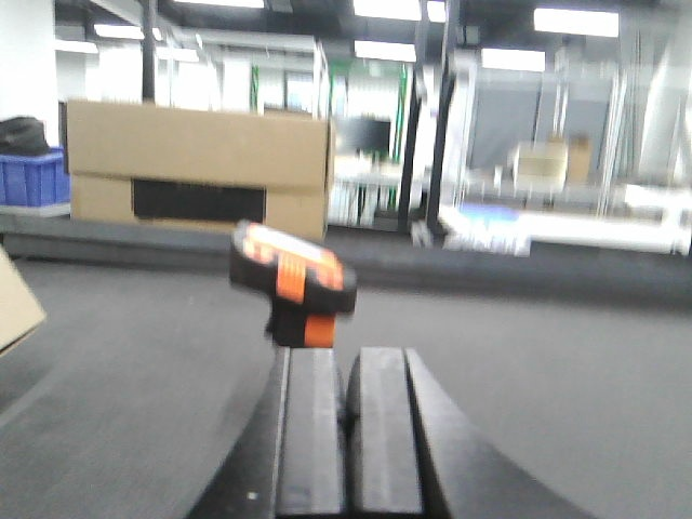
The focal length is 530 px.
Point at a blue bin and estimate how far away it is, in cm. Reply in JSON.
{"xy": [32, 181], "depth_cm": 177.2}
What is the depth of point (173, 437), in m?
0.458
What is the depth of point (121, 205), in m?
1.029
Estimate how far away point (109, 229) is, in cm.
100.7
